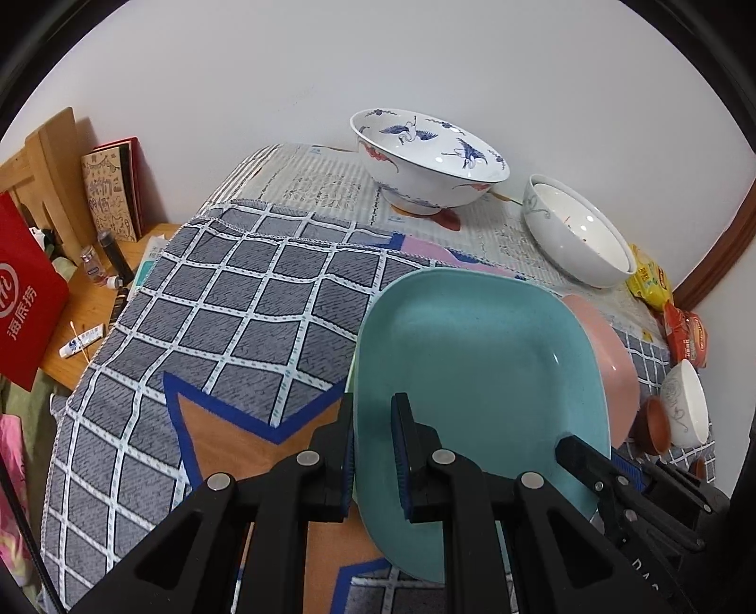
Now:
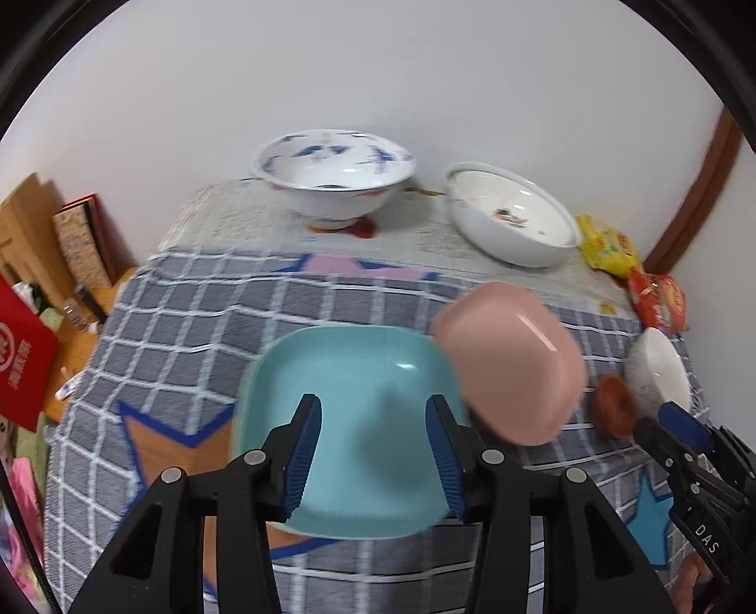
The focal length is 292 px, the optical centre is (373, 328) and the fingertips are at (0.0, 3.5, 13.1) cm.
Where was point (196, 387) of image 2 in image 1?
[281, 365]
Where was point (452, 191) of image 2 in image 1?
[538, 201]
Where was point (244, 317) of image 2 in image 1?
[340, 289]
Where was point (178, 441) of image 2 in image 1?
[254, 433]
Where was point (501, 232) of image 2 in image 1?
[581, 249]
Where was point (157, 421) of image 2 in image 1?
[226, 404]
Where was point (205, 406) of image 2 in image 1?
[293, 390]
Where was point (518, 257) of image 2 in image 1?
[588, 275]
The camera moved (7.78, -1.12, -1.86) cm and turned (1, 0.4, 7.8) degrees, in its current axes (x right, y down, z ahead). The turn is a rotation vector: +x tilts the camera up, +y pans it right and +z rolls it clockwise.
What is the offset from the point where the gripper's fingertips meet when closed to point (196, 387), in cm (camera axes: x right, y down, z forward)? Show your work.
Match in image 1: (281, 365)
Lens distortion: too large to triangulate
Depth ≈ 17.9 cm
Right of the camera ≈ -12.8 cm
Down from the camera ≈ 4.2 cm
Offset = (right, down, depth) − fingertips = (-12.8, 4.2, 17.9) − (0.0, 3.5, 13.1) = (-12.8, 0.7, 4.8) cm
Would closing now pinch that exact spot? no
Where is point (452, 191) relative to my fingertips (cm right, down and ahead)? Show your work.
Match in image 1: (538, 201)
Lens distortion: too large to triangulate
Depth ≈ 29.6 cm
Right of the camera ≈ 9.0 cm
Down from the camera ≈ -15.5 cm
Offset = (right, down, depth) − fingertips = (9.0, -15.5, 29.6) − (0.0, 3.5, 13.1) = (9.0, -19.0, 16.5) cm
Would closing now pinch that exact spot? no
